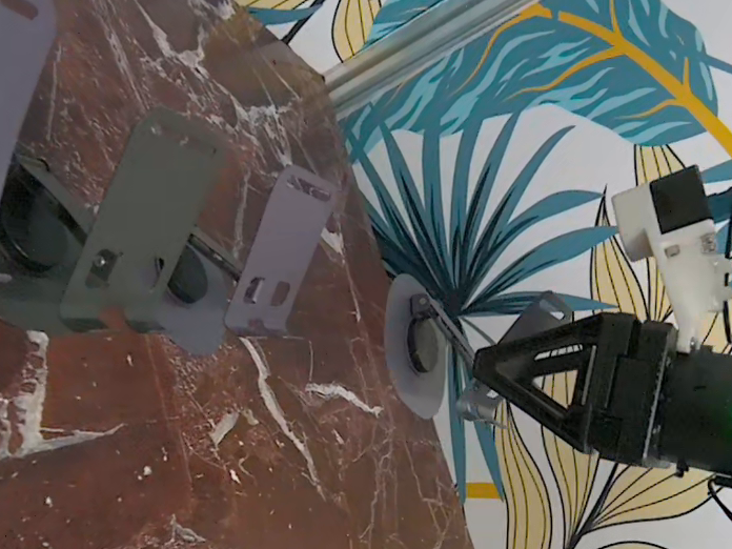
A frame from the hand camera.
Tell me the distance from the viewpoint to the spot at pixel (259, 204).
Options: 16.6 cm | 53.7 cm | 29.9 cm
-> 53.7 cm
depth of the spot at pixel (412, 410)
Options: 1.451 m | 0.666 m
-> 0.666 m
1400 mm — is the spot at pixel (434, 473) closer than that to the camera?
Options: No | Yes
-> Yes
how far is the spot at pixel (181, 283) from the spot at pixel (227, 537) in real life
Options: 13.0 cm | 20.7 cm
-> 13.0 cm
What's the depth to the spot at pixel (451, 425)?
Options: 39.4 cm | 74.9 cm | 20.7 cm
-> 74.9 cm
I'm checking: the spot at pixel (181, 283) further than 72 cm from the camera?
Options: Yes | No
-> No
